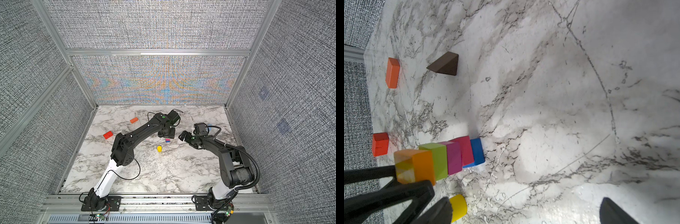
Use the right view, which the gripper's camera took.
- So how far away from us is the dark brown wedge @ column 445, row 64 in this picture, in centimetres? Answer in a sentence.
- The z-distance from the camera to the dark brown wedge @ column 445, row 64 is 20.1 cm.
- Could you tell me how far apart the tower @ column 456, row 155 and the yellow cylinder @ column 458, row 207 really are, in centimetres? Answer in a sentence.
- The 3D distance between the tower @ column 456, row 155 and the yellow cylinder @ column 458, row 207 comes to 9.8 cm.
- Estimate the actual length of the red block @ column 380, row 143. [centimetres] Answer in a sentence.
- Lengthwise, the red block @ column 380, row 143 comes in at around 6.6 cm.
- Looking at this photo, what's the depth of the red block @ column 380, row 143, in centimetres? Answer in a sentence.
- From the lens, the red block @ column 380, row 143 is about 43.3 cm away.
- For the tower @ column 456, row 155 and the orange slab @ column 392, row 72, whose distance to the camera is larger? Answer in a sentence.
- Between the tower @ column 456, row 155 and the orange slab @ column 392, row 72, the one lying at greater depth is the orange slab.
